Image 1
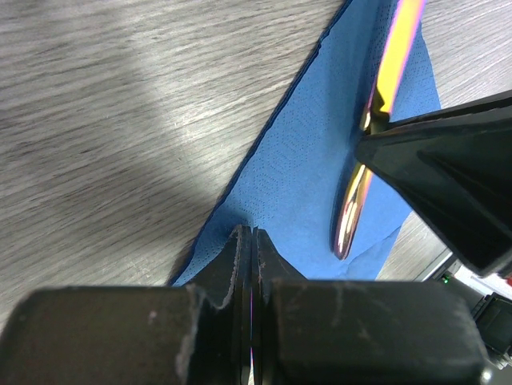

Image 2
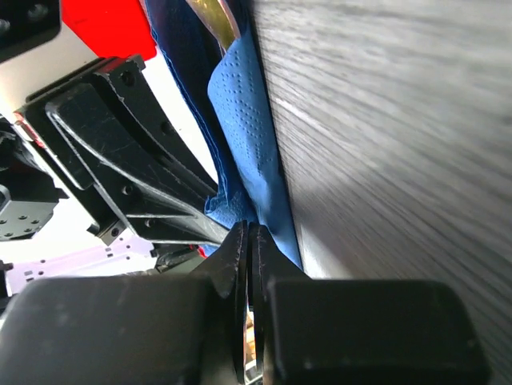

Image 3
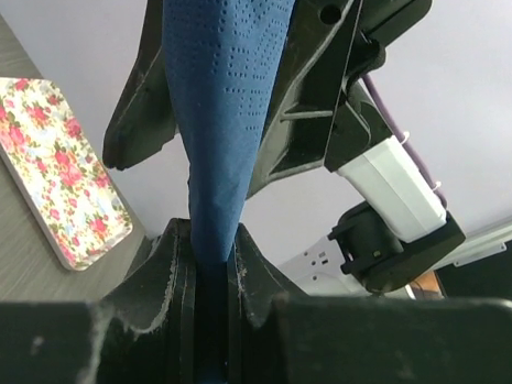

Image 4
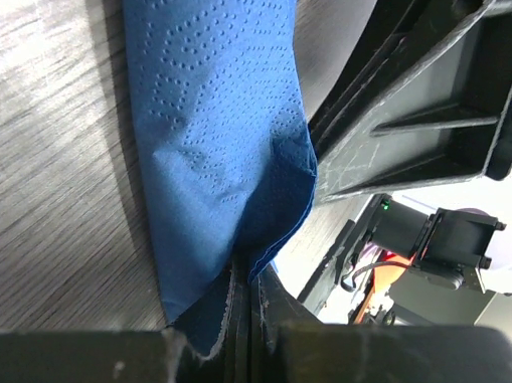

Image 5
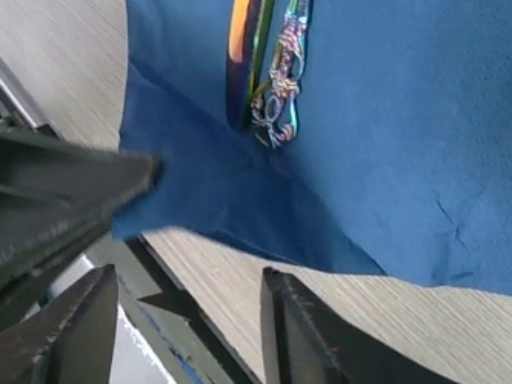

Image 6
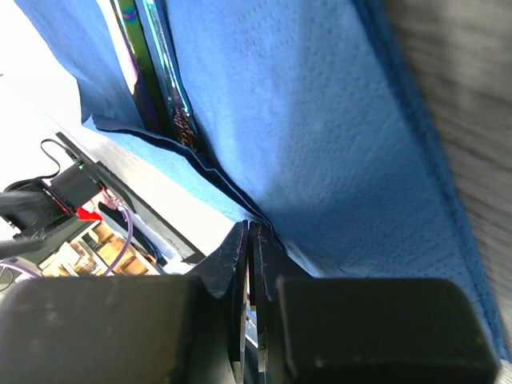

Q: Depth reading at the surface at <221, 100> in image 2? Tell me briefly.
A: That's 104 mm.
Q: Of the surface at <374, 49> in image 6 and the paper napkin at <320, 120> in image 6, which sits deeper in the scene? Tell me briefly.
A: The paper napkin at <320, 120> in image 6.
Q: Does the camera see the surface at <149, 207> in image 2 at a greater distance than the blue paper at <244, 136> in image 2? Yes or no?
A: Yes.
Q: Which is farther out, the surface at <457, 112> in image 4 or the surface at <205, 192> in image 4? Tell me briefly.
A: The surface at <457, 112> in image 4 lies farther out.
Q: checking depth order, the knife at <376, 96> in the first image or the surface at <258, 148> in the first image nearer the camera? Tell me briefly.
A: The surface at <258, 148> in the first image.
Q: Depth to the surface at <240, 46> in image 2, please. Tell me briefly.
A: I'd estimate 88 mm.
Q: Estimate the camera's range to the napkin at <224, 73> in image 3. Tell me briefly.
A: Maybe 90 mm.
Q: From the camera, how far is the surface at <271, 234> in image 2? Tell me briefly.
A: The camera is 127 mm from the surface at <271, 234> in image 2.
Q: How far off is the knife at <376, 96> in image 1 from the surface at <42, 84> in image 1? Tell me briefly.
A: That's roughly 136 mm.
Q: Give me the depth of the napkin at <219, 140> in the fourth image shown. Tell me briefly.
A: About 96 mm.
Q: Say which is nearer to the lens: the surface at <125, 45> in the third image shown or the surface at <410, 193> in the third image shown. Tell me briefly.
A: The nearer one is the surface at <410, 193> in the third image shown.
